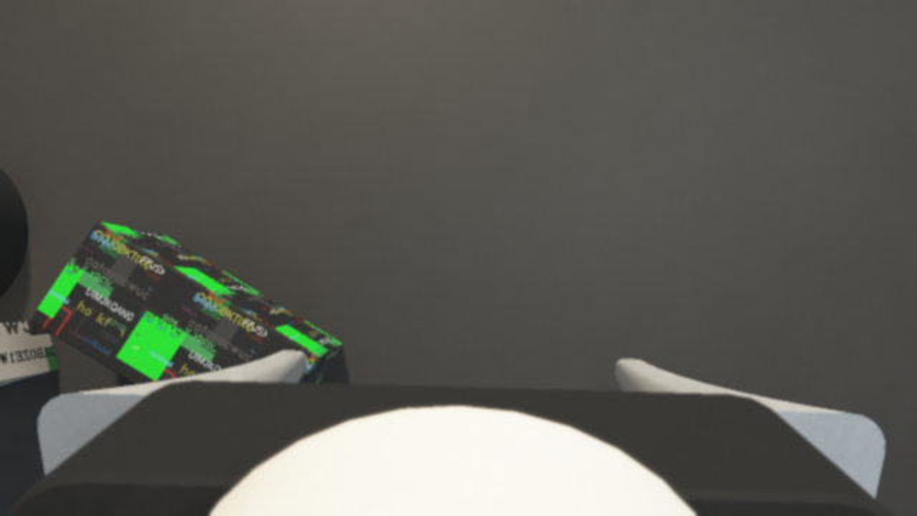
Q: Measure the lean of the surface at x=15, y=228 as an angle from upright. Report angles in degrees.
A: 0 deg.
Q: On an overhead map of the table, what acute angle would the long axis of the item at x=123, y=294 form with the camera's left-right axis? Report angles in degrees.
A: 31 deg.
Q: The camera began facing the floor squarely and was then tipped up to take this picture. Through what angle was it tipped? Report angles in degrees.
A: 4 deg.
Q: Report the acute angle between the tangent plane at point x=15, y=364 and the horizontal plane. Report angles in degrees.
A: 90 deg.
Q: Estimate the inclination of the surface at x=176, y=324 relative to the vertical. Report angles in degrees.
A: 90 deg.
